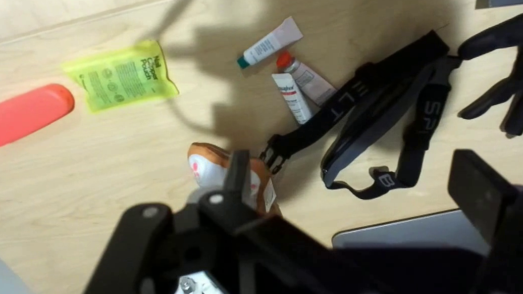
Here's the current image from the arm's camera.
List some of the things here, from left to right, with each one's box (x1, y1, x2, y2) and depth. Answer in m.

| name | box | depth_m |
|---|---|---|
| yellow packet | [62, 40, 179, 112] | 0.373 |
| small tube | [237, 17, 303, 69] | 0.363 |
| black belt | [260, 31, 461, 200] | 0.398 |
| small tube | [272, 73, 312, 124] | 0.380 |
| small tube | [277, 51, 336, 107] | 0.389 |
| gray laptop | [332, 209, 489, 255] | 0.522 |

